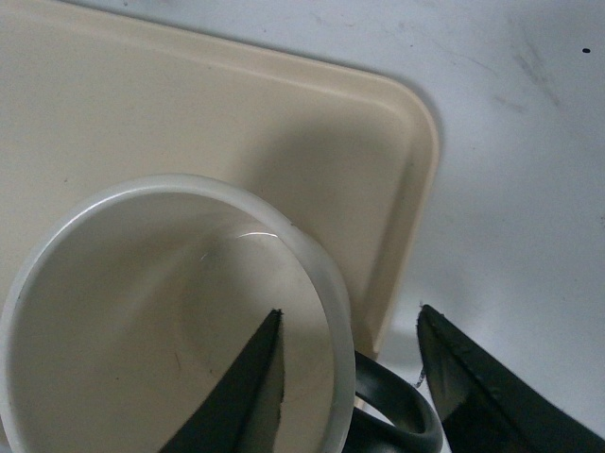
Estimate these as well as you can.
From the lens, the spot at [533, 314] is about 17 cm away.
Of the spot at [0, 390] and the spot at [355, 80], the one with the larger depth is the spot at [355, 80].
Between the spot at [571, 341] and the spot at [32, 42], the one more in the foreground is the spot at [571, 341].
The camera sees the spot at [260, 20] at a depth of 20 cm.
